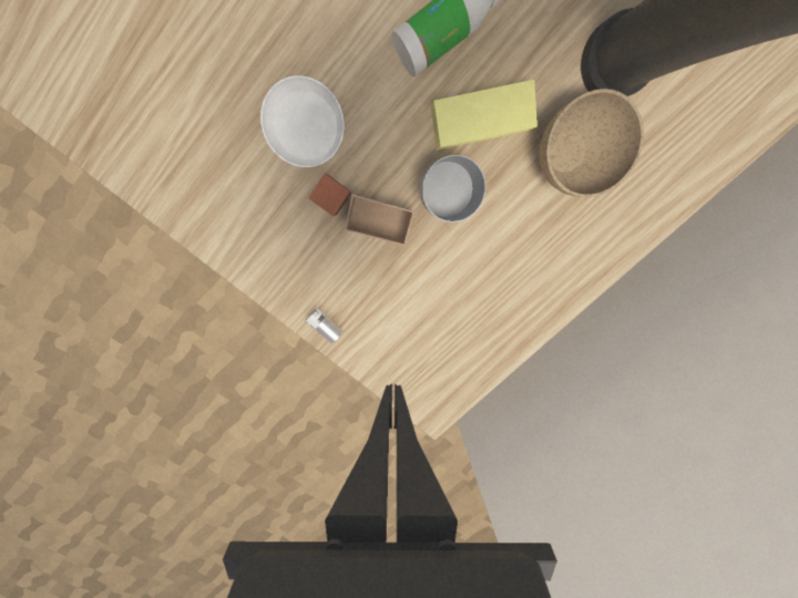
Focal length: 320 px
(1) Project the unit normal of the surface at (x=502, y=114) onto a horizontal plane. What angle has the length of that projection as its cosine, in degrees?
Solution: 90
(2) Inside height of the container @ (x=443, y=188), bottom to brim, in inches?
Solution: 1.8
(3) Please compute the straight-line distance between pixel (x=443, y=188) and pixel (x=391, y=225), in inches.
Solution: 3.3
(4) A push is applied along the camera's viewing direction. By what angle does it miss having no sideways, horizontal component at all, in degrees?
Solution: 18
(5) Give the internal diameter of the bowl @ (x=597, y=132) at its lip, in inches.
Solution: 4.2
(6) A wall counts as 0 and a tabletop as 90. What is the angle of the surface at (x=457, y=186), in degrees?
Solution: 90
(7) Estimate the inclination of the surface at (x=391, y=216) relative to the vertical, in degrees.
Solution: 90
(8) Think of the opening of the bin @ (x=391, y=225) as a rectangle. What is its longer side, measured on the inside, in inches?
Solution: 2.9
